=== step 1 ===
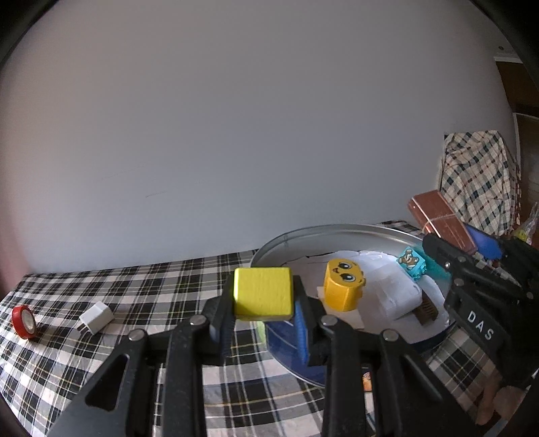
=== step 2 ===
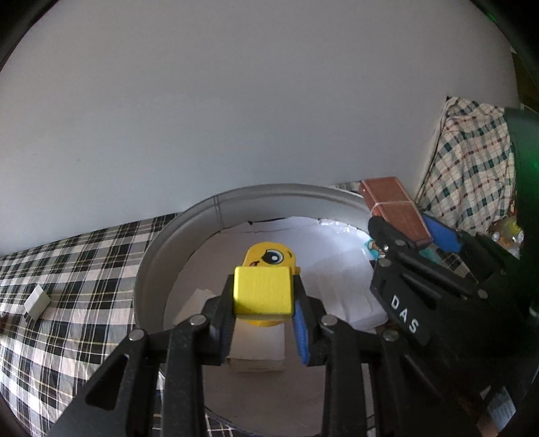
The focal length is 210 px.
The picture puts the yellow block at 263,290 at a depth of 3.7 in.
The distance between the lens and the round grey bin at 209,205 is 8.6 in.
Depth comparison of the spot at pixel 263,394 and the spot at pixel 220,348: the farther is the spot at pixel 263,394.
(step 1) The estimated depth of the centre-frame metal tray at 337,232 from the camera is 13.0 in.
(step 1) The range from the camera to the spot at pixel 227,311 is 3.3 in.
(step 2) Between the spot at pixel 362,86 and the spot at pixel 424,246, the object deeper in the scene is the spot at pixel 362,86.
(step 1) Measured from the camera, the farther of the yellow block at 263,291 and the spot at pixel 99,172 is the spot at pixel 99,172.
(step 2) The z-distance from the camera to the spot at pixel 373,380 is 2.1 in.
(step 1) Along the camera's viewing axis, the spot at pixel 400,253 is 11.2 in out.
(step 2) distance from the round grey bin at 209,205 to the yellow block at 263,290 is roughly 5.9 in
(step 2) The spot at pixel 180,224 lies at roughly 7.6 in from the camera.
